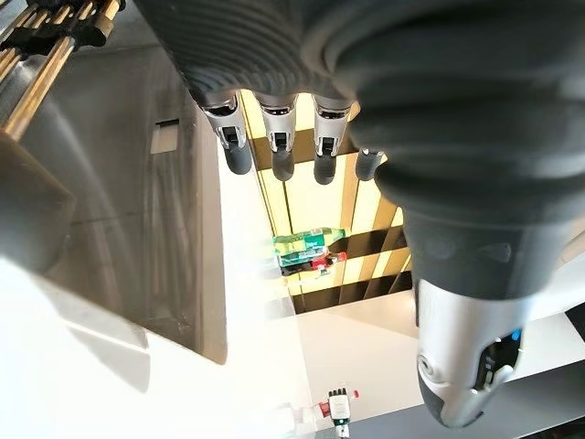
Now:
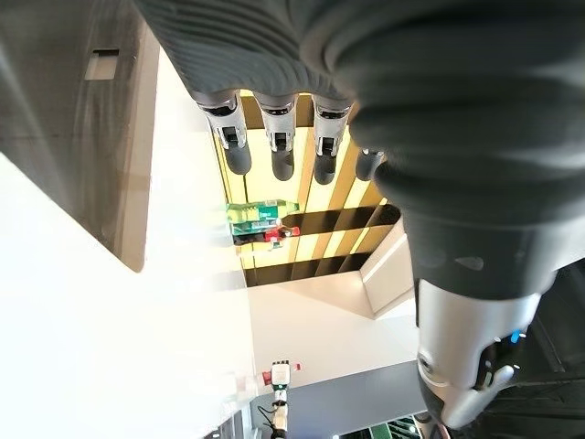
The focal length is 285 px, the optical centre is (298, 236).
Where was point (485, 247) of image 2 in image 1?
on the gripper
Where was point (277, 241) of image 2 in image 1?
[324, 269]
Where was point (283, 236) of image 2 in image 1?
[331, 263]
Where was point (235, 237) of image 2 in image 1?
[283, 268]
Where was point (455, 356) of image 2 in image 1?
on the gripper
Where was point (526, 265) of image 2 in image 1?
on the gripper
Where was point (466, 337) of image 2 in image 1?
on the gripper
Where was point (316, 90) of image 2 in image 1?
on the gripper
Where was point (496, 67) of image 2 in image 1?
on the gripper
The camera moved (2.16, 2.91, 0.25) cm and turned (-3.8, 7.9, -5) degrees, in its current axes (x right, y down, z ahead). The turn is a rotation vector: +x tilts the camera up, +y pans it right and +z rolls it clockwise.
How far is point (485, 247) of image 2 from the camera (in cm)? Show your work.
Match in image 1: it moves with the camera, so can't triangulate
Depth by eye ≈ 6.5 cm
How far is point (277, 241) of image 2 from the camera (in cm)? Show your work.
Match in image 1: (324, 269)
Lens distortion: small
With the camera's turn undone = (324, 269) rotated by (3.8, -7.9, 5) degrees = (282, 250)
Parallax in y = 250 − 241 = 9 px, too small to triangulate
Depth by eye ≈ 98.0 cm
